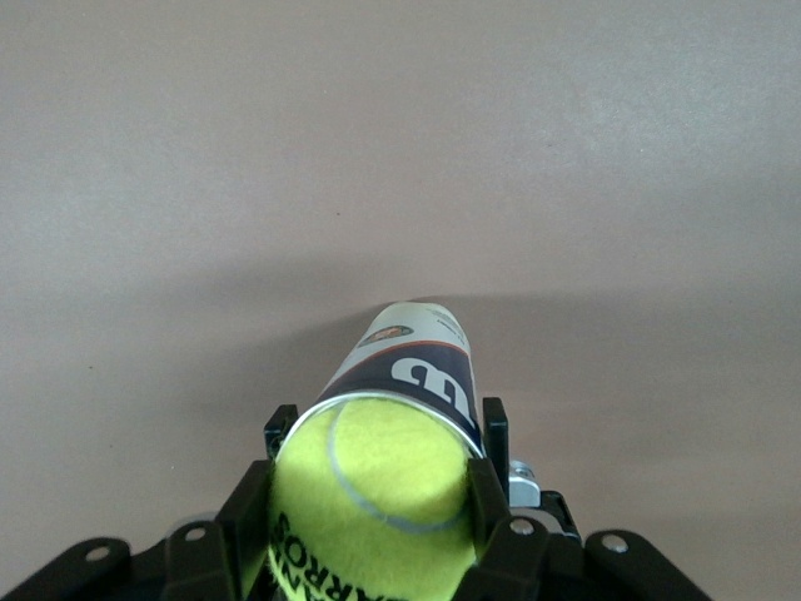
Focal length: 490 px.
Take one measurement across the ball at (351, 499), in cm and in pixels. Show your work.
Physical size ≈ 5.6 cm
Edge pixels: (270, 499), (467, 499)
Size in the image = 467 − 270 = 197 px
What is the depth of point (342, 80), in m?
0.33
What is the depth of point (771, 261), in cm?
32.8
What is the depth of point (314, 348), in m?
0.37
